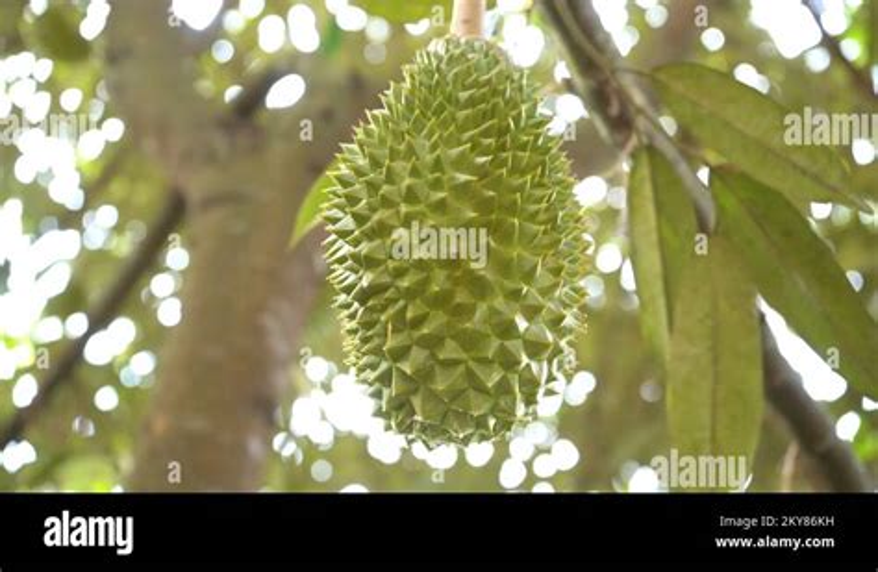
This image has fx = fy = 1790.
Input: What is the real-world size of the elongated green leaf located at (x=715, y=358) at its longest?
Output: 13.7 centimetres.
Input: The durian fruit — real length?
Output: 23.2 centimetres.
Input: Find the true width of the elongated green leaf located at (x=715, y=358).
Output: 5.7 centimetres.
Input: I'm curious how wide the durian fruit is.
Output: 14.7 centimetres.
